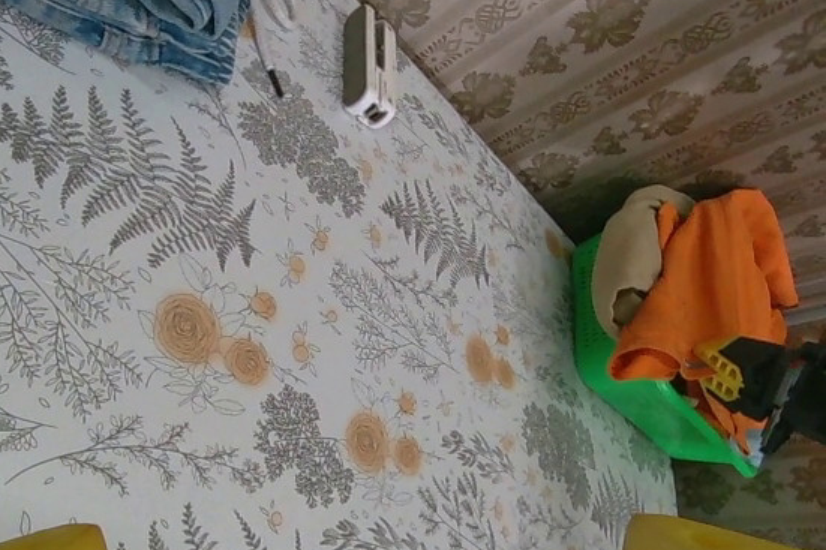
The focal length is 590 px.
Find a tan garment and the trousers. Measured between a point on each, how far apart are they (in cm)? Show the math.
Tan garment: pixel (639, 243), depth ~ 59.4 cm
Trousers: pixel (174, 26), depth ~ 31.1 cm
Gap across the image ~ 39.6 cm
Depth gap = 59.4 - 31.1 = 28.3 cm
Distance = sqrt(gap across the image**2 + depth gap**2) = sqrt(39.6**2 + 28.3**2) = 48.7 cm
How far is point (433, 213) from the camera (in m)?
0.532
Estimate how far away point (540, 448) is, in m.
0.561
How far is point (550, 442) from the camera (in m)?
0.579
